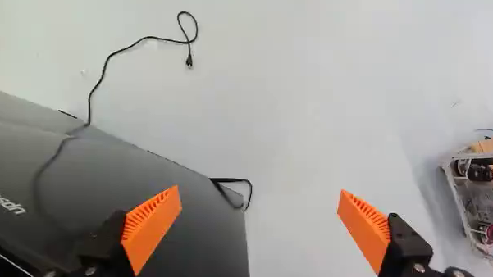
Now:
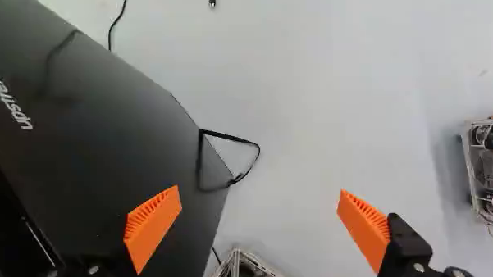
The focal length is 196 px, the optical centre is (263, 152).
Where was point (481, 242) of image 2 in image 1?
[482, 274]
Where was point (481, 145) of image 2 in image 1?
[465, 177]
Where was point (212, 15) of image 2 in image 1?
[190, 75]
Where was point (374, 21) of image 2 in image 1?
[343, 68]
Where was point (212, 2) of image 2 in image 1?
[189, 63]
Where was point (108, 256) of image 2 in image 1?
on the gripper
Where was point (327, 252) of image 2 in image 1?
out of view
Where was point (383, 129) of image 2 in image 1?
[366, 168]
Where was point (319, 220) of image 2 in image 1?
[312, 271]
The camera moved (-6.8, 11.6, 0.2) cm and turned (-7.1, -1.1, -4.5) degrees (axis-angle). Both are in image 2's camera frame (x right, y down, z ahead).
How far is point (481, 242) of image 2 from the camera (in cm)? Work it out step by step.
Same point in image 1: (482, 274)
Lens distortion: too large to triangulate
Estimated depth ≈ 104.3 cm
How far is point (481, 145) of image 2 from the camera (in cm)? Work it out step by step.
Same point in image 1: (465, 177)
Lens distortion: too large to triangulate
Estimated depth ≈ 87.1 cm
